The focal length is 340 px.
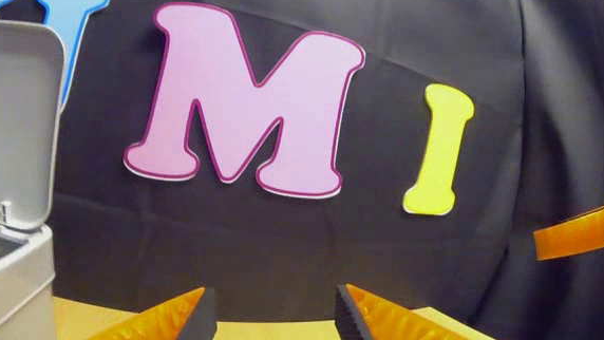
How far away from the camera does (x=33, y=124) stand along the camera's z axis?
21.7 centimetres

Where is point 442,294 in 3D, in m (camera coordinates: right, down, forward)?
(0.373, 0.376, 0.785)

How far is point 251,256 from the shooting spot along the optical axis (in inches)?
23.54

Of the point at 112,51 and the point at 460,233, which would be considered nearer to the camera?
the point at 112,51

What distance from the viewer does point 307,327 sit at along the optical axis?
2.183 feet

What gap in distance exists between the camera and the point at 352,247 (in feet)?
2.152

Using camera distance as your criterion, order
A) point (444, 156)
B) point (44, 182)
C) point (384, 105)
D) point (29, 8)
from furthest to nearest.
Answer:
1. point (444, 156)
2. point (384, 105)
3. point (29, 8)
4. point (44, 182)

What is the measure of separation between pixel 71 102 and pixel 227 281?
0.449 m

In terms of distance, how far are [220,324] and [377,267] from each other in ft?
1.161

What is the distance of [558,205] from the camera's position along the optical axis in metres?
0.696

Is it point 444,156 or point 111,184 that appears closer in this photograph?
point 111,184

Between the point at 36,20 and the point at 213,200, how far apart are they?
463 millimetres

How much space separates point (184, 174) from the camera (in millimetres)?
518

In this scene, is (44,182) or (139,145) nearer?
(44,182)

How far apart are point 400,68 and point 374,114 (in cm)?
12.4

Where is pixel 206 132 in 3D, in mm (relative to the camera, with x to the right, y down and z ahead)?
(-151, -66, 515)

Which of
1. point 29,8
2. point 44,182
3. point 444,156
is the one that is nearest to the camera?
point 44,182

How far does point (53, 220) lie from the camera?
460 millimetres

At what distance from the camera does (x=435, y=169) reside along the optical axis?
68.1cm

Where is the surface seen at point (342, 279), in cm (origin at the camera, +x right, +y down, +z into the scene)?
(8.8, 26.1, 67.5)

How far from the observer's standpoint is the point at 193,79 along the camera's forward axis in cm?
48.9

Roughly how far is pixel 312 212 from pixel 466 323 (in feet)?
2.279

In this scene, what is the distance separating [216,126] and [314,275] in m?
0.382
